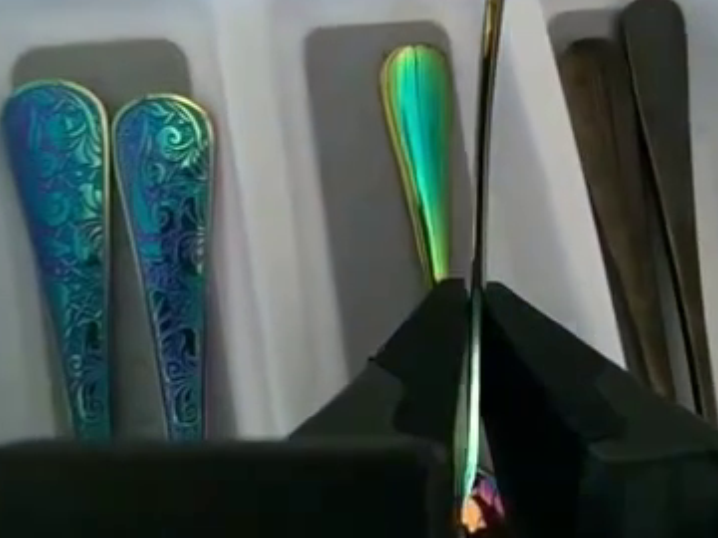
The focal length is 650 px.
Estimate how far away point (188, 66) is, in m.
0.14
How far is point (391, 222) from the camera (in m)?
0.15
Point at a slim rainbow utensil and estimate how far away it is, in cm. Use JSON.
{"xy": [50, 114], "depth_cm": 12.8}
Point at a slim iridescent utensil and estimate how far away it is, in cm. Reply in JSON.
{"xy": [162, 124], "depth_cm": 13.3}
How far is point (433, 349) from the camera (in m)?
0.08
